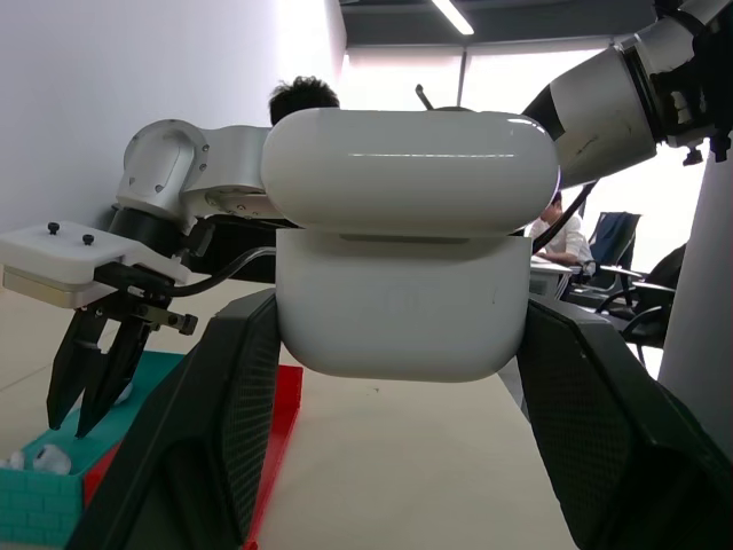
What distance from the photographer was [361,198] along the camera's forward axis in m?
0.074

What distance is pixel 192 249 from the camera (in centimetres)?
31.6

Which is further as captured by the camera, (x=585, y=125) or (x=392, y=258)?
(x=585, y=125)

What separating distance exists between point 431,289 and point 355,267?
0.58 inches

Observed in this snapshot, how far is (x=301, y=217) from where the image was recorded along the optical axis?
7.9 cm

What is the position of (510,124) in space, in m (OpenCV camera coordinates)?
(0.024, -0.025, 0.075)

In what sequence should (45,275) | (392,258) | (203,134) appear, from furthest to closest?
(203,134), (45,275), (392,258)

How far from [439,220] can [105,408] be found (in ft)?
0.930

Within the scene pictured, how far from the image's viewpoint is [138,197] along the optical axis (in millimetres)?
275

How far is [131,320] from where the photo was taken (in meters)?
0.276

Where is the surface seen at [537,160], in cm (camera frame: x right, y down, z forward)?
(2.8, -1.9, 7.3)

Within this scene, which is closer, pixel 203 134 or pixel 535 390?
pixel 535 390

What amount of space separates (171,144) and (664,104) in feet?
0.962

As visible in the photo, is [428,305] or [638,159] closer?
[428,305]

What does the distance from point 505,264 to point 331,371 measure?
4.0cm

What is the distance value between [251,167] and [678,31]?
250 mm

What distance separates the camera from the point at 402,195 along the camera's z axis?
0.073 metres

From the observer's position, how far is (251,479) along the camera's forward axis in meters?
0.073

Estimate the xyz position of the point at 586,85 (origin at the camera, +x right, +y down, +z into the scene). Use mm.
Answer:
(131, -113, 265)

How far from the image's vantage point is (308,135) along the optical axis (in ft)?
0.242

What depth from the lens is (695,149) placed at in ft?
0.888

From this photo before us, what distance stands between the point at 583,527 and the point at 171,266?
0.261 m

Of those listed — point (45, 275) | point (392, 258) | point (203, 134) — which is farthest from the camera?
point (203, 134)
